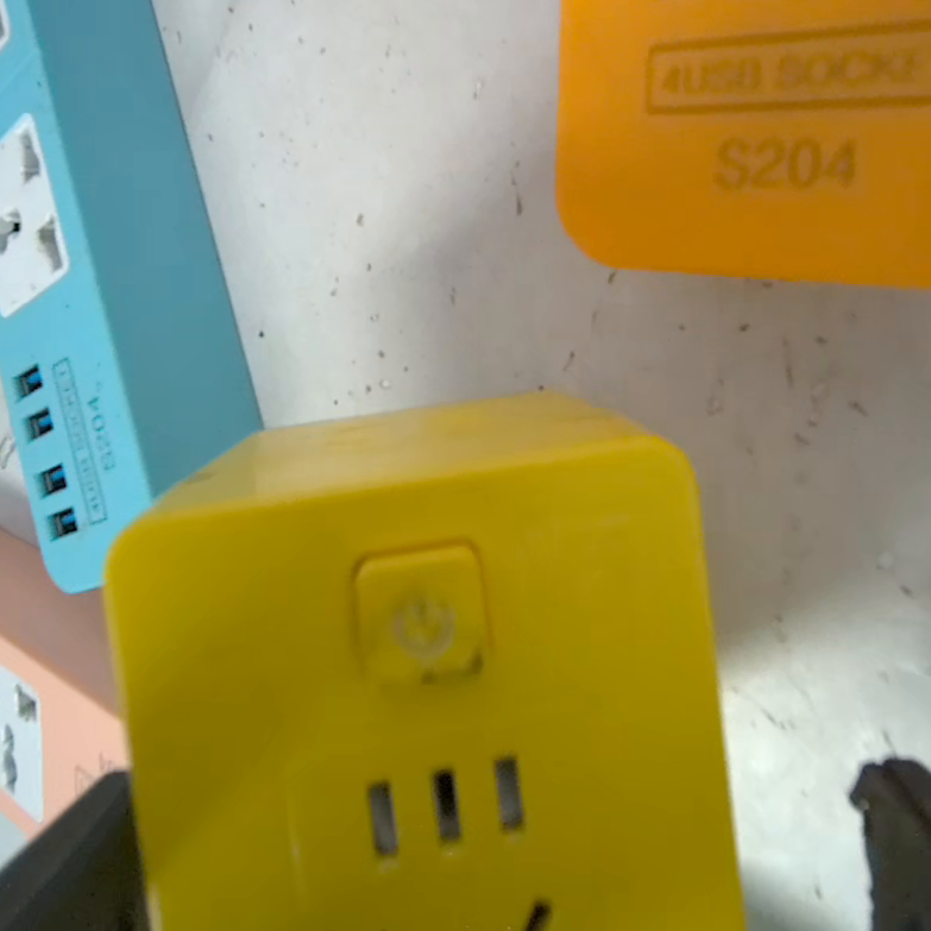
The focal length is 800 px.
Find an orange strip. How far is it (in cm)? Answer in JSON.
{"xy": [854, 64], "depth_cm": 8.3}
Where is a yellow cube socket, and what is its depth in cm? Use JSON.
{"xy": [421, 718], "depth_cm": 7.2}
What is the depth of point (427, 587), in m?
0.073
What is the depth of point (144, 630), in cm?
7.1
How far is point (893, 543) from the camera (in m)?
0.113
